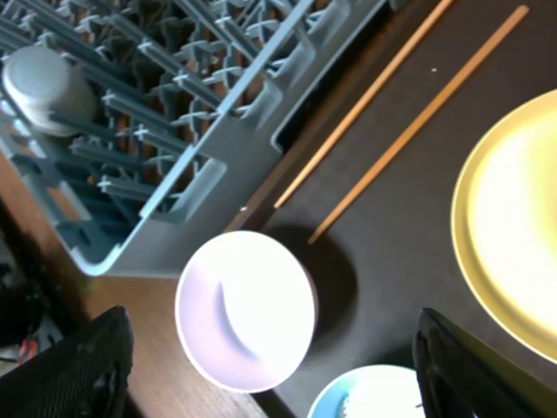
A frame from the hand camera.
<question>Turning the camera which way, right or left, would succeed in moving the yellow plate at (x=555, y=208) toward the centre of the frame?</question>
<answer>right</answer>
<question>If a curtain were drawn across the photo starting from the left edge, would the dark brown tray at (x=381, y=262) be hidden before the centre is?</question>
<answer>no</answer>
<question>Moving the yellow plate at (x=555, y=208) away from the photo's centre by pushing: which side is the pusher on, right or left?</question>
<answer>left</answer>
